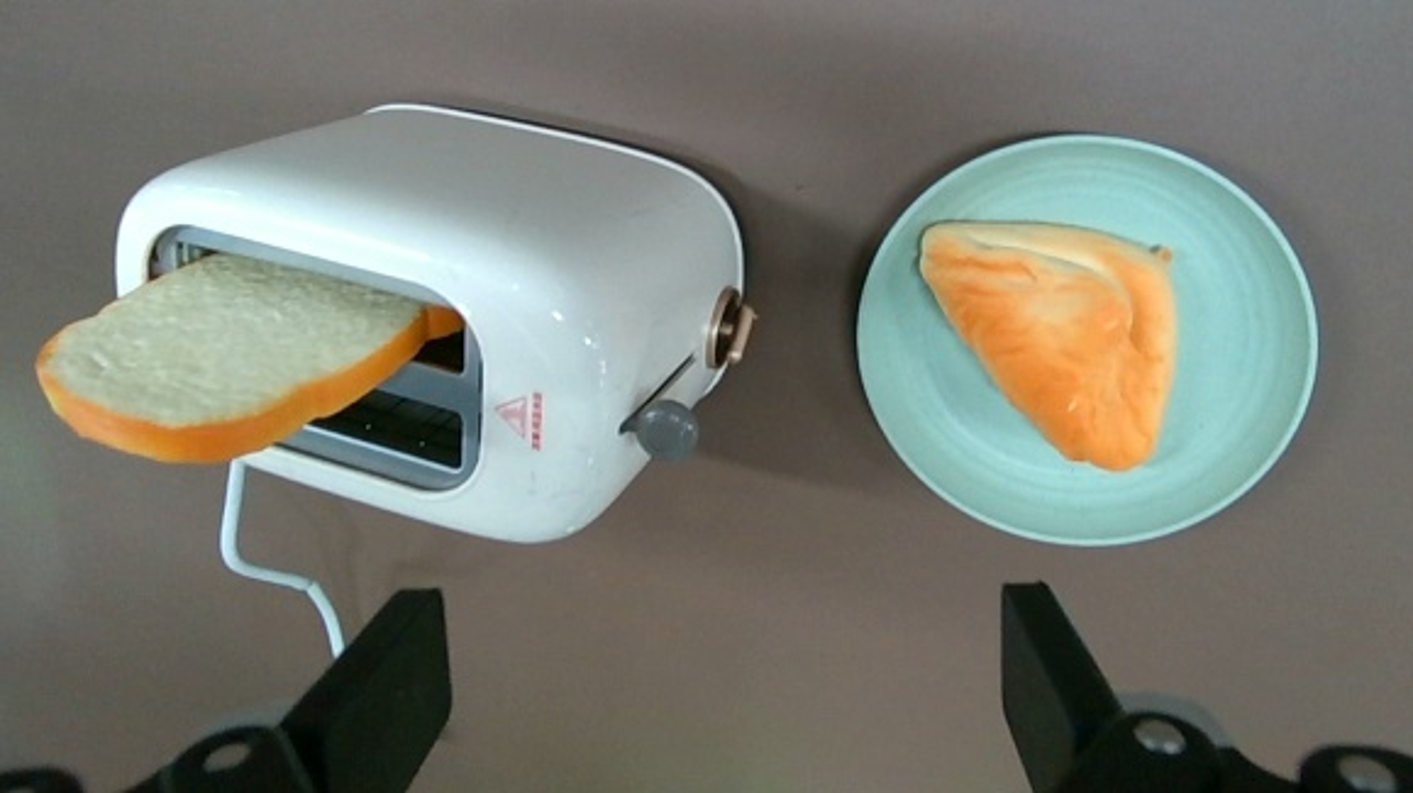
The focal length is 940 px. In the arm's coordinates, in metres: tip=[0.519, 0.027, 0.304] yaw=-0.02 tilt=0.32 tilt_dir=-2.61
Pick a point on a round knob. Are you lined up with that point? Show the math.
Round knob: at (728, 328)
Spot straight below the gripper: (947, 190)
Gap right in the picture ≈ -0.096 m
Gap up in the picture ≈ -0.061 m
Picture right, in the arm's axes = (cos(yaw), sin(yaw)) = (cos(-0.02), sin(-0.02)) = (1.000, -0.020)
Picture up, in the arm's axes = (-sin(yaw), cos(yaw)) = (0.020, 1.000)
Move = gap right · picture right + gap up · picture up = -0.096 · (1.000, -0.020) + (-0.061) · (0.020, 1.000) = (-0.097, -0.059) m
Target = tip + move = (0.519, 0.027) + (-0.097, -0.059) = (0.422, -0.032) m
Distance to move = √((-0.097)² + (-0.059)²) = 0.114 m
Lined up (within 0.02 m)? 0.114 ≥ 0.02, so no
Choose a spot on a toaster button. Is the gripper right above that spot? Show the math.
Toaster button: at (660, 430)
Spot straight below the gripper: (947, 190)
Gap right in the picture ≈ -0.087 m
Gap up in the picture ≈ -0.063 m
Picture right, in the arm's axes = (cos(yaw), sin(yaw)) = (cos(-0.02), sin(-0.02)) = (1.000, -0.020)
Picture up, in the arm's axes = (-sin(yaw), cos(yaw)) = (0.020, 1.000)
Move = gap right · picture right + gap up · picture up = -0.087 · (1.000, -0.020) + (-0.063) · (0.020, 1.000) = (-0.088, -0.061) m
Target = tip + move = (0.519, 0.027) + (-0.088, -0.061) = (0.431, -0.034) m
Distance to move = √((-0.088)² + (-0.061)²) = 0.107 m
Lined up (within 0.02 m)? 0.107 ≥ 0.02, so no
